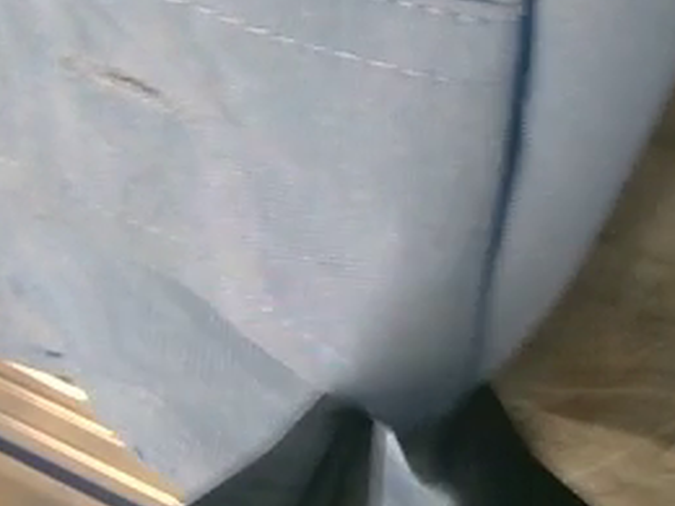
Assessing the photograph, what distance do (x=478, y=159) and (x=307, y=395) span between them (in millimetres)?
61

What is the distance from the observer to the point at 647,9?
3.16 inches

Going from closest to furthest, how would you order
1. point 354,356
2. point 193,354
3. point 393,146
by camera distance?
point 393,146
point 354,356
point 193,354

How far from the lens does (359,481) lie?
4.56 inches

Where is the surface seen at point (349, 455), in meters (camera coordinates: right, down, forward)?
(0.001, 0.022, 0.109)

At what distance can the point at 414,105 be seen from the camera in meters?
0.098

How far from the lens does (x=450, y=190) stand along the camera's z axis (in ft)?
0.339

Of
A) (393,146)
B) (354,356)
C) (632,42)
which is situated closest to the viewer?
(632,42)

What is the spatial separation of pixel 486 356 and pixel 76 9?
0.206ft

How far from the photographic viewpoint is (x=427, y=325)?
120mm

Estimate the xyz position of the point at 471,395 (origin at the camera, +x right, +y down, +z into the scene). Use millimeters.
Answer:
(17, 18, 125)

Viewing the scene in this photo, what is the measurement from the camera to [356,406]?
0.129 metres

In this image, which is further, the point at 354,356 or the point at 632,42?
the point at 354,356

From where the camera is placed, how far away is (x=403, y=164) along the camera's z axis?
10.4cm

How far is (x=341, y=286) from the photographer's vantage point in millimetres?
123

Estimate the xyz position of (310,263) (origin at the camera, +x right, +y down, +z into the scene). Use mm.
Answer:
(-3, 1, 125)

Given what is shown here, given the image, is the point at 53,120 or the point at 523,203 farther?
the point at 53,120

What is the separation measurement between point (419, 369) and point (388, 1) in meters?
0.051

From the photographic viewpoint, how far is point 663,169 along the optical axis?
0.099 metres

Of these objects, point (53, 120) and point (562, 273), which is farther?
point (53, 120)

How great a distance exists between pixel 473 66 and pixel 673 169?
0.078 feet

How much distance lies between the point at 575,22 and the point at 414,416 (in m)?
0.066

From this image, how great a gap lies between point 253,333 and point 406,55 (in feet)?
0.191
